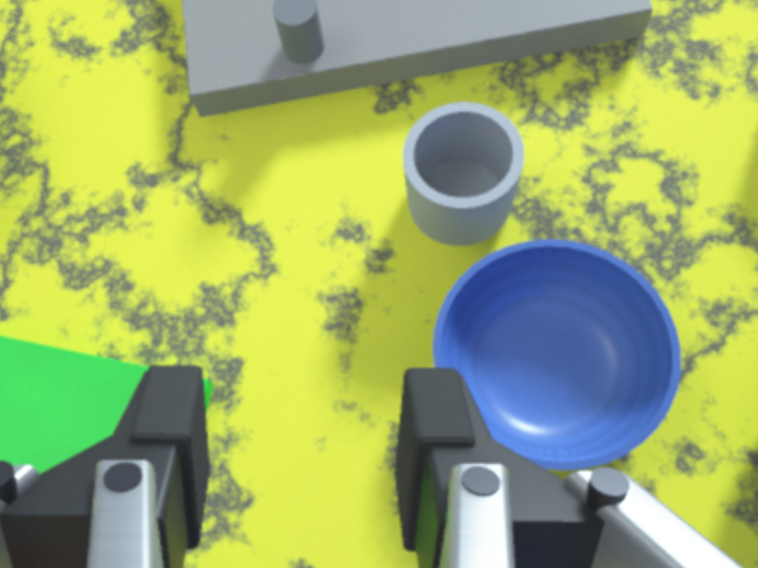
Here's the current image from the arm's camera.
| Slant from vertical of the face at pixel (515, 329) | 89 degrees |
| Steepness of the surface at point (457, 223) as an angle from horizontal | 88 degrees |
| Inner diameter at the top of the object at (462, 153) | 40 mm |
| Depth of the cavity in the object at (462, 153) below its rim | 39 mm |
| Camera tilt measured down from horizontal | 69 degrees |
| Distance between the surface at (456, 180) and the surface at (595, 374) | 105 mm |
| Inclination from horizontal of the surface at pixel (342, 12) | 0 degrees |
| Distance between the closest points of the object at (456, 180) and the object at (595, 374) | 16 mm |
